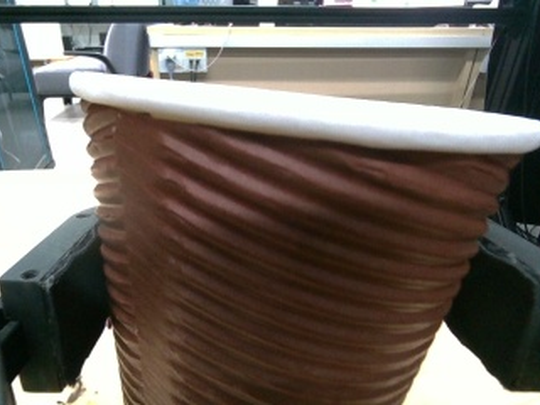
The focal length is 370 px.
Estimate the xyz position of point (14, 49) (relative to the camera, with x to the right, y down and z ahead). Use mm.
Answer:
(-1128, -675, 1520)

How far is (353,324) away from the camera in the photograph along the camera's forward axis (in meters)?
0.061

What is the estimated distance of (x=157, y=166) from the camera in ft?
0.180

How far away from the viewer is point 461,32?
54.23 inches

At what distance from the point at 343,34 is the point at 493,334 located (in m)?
1.423

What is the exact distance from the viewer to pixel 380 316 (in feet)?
0.203

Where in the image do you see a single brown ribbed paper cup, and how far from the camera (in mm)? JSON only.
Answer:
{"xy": [289, 169], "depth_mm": 51}

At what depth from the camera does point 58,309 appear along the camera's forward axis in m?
0.064

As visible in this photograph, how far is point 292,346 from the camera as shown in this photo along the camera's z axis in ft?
0.201

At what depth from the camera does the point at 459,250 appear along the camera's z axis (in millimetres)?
64

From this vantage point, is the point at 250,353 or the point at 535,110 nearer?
the point at 250,353

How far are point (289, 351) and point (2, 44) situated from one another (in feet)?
6.173

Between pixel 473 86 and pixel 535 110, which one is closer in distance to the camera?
pixel 535 110

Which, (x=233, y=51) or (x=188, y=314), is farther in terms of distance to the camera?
(x=233, y=51)

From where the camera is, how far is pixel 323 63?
4.520 ft

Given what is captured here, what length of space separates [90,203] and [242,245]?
26.0cm

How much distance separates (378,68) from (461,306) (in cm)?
148.1

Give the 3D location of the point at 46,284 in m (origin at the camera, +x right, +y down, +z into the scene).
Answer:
(-0.039, 0.014, 0.061)
